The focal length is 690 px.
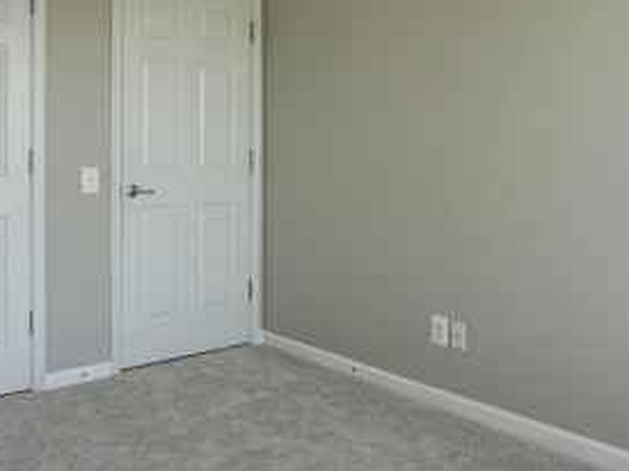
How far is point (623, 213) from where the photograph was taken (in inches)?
102

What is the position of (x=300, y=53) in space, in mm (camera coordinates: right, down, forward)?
(-83, -1021, 3802)

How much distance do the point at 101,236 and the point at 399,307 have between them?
1.51 metres

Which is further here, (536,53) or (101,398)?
(101,398)

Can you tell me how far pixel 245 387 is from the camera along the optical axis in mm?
3464

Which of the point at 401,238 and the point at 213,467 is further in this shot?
the point at 401,238

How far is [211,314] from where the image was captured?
157 inches

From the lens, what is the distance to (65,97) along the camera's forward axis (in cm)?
324

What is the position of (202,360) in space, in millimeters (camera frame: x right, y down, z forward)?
(-624, 670, 3859)

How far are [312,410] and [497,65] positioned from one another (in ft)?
5.56

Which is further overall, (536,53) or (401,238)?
(401,238)

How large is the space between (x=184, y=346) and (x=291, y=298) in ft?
2.16

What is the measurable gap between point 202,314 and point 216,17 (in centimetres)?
168

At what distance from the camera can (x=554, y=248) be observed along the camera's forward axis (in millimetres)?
2797

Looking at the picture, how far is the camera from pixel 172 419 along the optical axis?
3048mm

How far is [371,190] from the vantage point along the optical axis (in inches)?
137

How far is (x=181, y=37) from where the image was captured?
365cm

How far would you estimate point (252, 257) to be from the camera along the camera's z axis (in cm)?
413

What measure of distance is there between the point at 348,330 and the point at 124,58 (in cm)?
182

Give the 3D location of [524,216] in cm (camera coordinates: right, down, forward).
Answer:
(84, -9, 288)

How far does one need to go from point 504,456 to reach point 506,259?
75 centimetres
